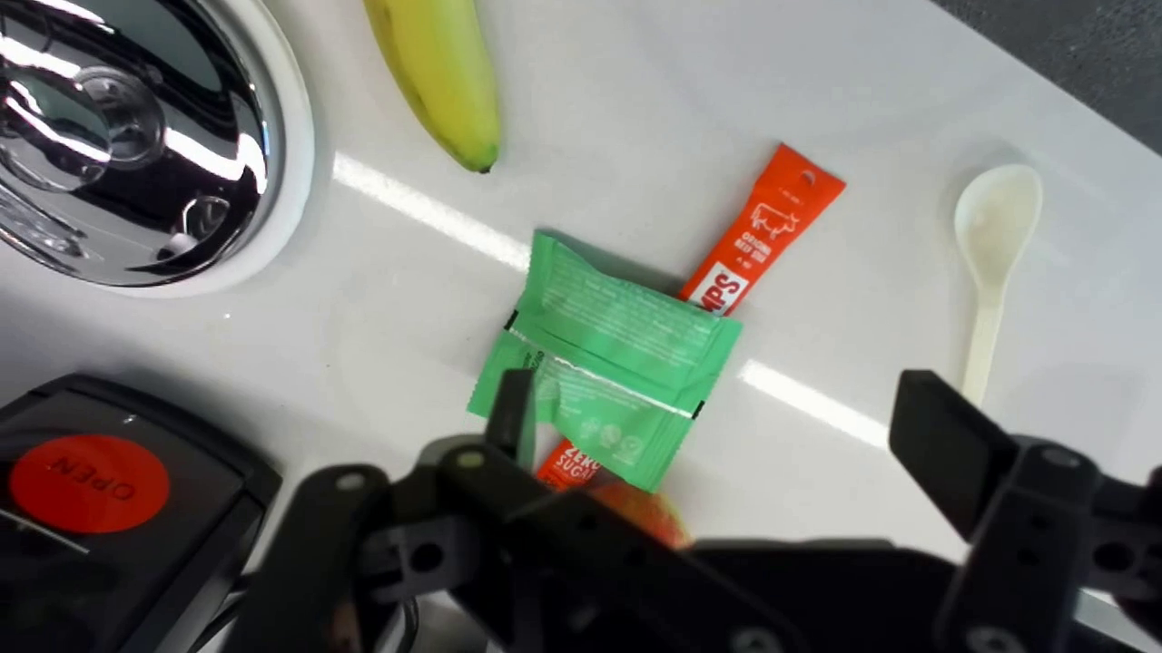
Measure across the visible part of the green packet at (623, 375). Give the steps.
Physical size ≈ 9.5 cm
Edges: (507, 323), (699, 410)
Size in the image = √((699 − 507)² + (410 − 323)²) = 211 px
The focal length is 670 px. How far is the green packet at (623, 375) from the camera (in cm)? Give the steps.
Distance = focal length × physical size / size in the image = 670 × 9.5 / 211 = 30.2 cm
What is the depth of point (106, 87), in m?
0.240
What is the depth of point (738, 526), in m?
0.359
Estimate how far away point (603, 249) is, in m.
0.296
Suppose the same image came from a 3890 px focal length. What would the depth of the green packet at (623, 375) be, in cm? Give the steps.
Distance = focal length × physical size / size in the image = 3890 × 9.5 / 211 = 175.1 cm
